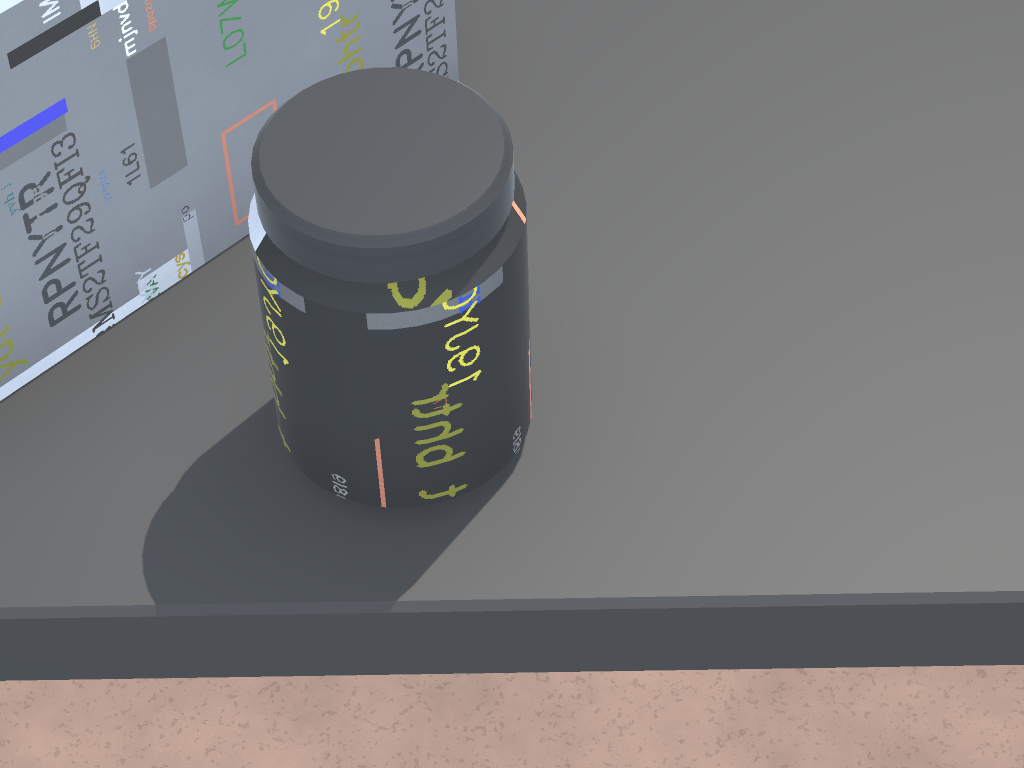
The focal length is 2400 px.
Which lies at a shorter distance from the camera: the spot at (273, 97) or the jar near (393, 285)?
the jar near (393, 285)
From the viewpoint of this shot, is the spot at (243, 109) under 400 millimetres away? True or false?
false
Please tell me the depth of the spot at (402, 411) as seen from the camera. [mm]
about 558 millimetres
